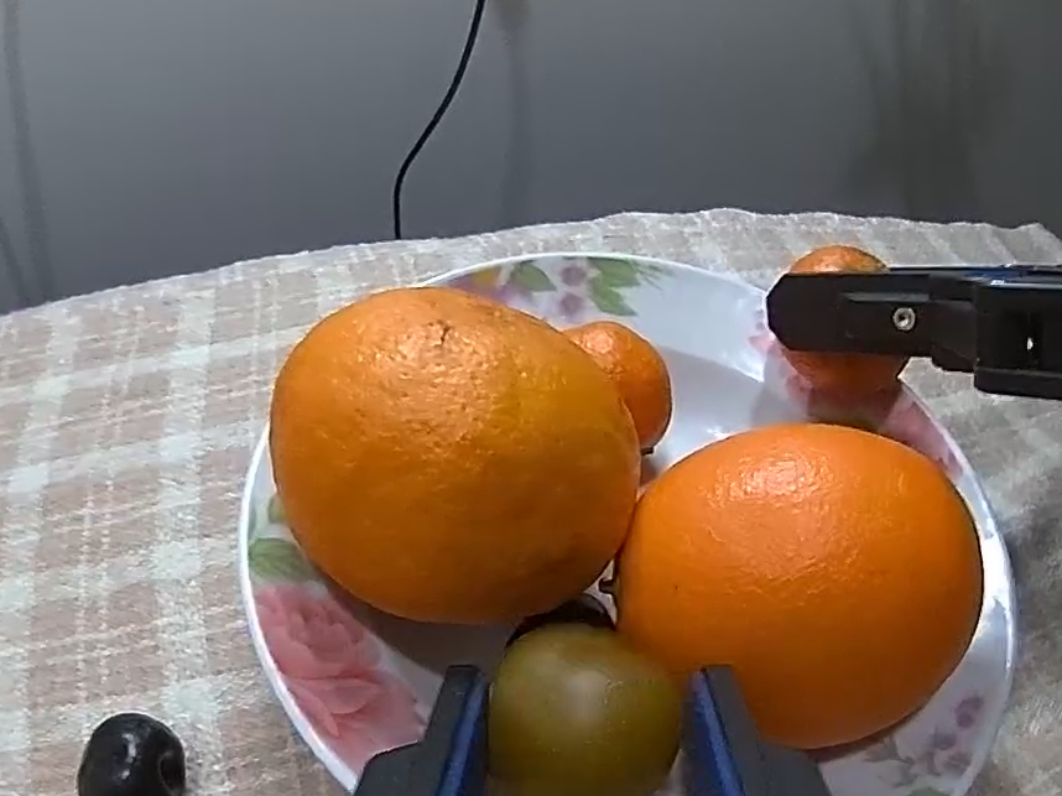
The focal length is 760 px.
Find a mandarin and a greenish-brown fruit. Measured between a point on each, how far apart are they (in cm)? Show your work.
Mandarin: at (847, 372), depth ≈ 18.0 cm
Greenish-brown fruit: at (584, 744), depth ≈ 10.8 cm
Gap across the image ≈ 9.3 cm
Depth gap = 18.0 - 10.8 = 7.2 cm
Total distance = sqrt(gap across the image^2 + depth gap^2) = sqrt(9.3^2 + 7.2^2) = 11.8 cm
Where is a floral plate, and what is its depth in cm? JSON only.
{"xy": [310, 660], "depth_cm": 13.1}
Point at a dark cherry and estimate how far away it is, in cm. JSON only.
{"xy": [133, 770], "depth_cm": 11.9}
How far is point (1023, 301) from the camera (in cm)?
10.4
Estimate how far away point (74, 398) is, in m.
0.195
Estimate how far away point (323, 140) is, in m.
0.361
